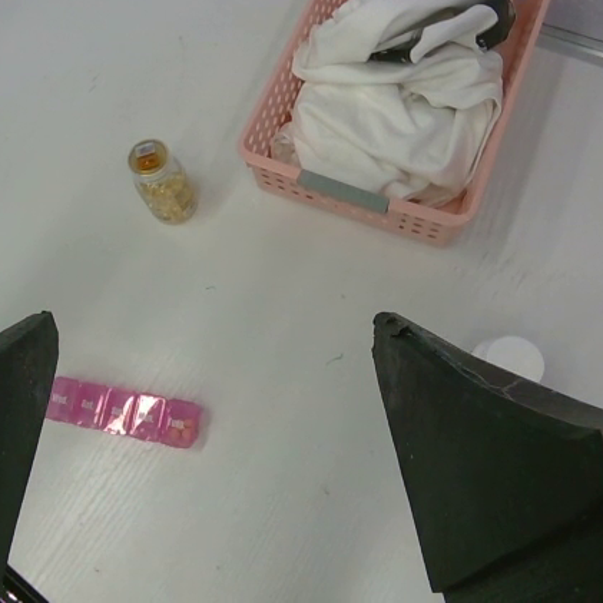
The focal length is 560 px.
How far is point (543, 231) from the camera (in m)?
0.503
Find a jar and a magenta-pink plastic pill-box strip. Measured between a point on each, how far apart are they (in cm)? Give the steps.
Jar: at (161, 181), depth ≈ 50.5 cm
Magenta-pink plastic pill-box strip: at (82, 403), depth ≈ 50.3 cm
Difference in the image plane ≈ 21.2 cm
Depth difference = 50.5 - 50.3 = 0.2 cm
Total distance = √(difference in the image plane² + depth difference²) = √(21.2² + 0.2²) = 21.2 cm
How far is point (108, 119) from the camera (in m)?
0.640
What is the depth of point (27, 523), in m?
0.498
